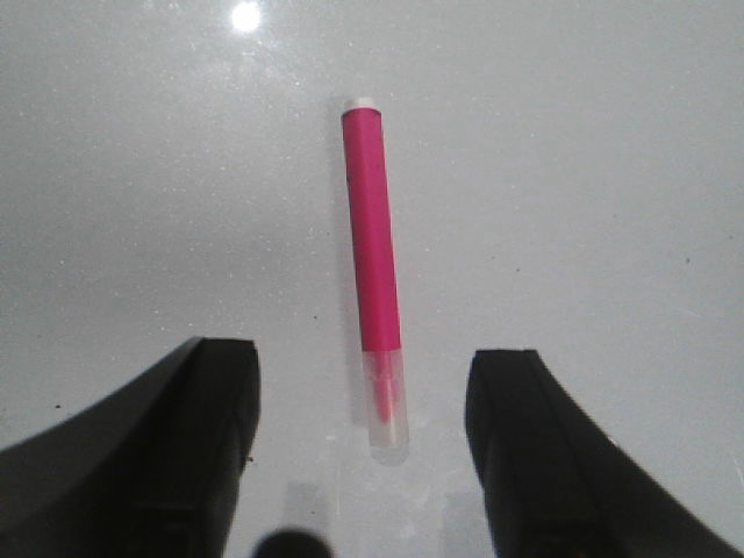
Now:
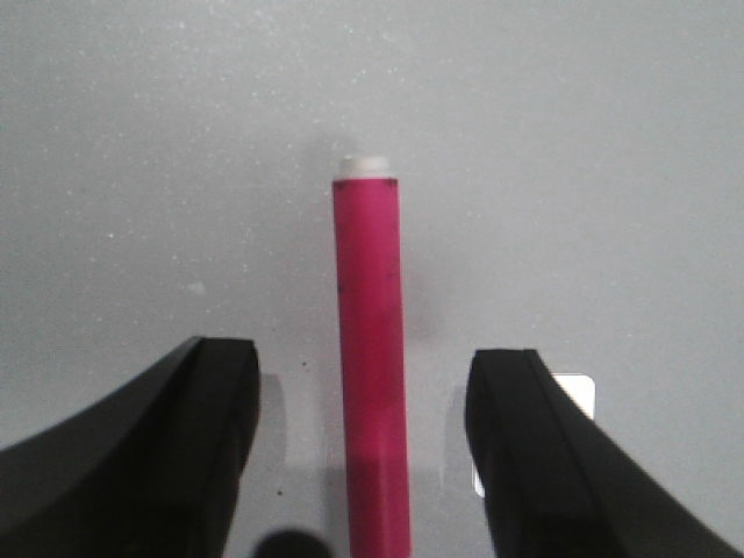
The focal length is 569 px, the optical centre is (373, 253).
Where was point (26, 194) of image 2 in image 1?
[156, 134]
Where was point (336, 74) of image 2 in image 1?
[341, 59]
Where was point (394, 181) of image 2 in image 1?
[378, 113]
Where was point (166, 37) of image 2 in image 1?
[239, 41]
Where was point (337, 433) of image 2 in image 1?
[351, 282]
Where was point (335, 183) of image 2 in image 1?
[343, 116]
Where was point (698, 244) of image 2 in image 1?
[580, 156]
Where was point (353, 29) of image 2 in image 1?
[350, 32]
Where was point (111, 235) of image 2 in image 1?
[206, 158]
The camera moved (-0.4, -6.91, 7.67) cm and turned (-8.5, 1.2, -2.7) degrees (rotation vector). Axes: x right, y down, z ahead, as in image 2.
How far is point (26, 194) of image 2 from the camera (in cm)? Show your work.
Match in image 1: (156, 134)
Lens distortion: small
Corrected for the turn = (156, 134) rotated by (8.5, -1.2, 2.7) degrees = (140, 30)
Disparity in y = 30 - 194 = -164 px
Pixels from centre = 30 - 253 = -223 px
Depth = (focal length × move down - pixels from centre × move ahead) / disparity = (569 × (-6.91) - (-223) × 7.67) / (-164) = (-3931.79 - (-1710.41)) / (-164) = -2221.38 / (-164) = 13.5 cm
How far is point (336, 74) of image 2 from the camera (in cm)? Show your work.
Match in image 1: (341, 59)
Lens distortion: small
Corrected for the turn = (341, 59) rotated by (8.5, -1.2, 2.7) degrees = (338, -43)
Disparity in y = -43 - 74 = -117 px
Pixels from centre = -43 - 253 = -296 px
Depth = (focal length × move down - pixels from centre × move ahead) / disparity = (569 × (-6.91) - (-296) × 7.67) / (-117) = (-3931.79 - (-2270.32)) / (-117) = -1661.47 / (-117) = 14.2 cm
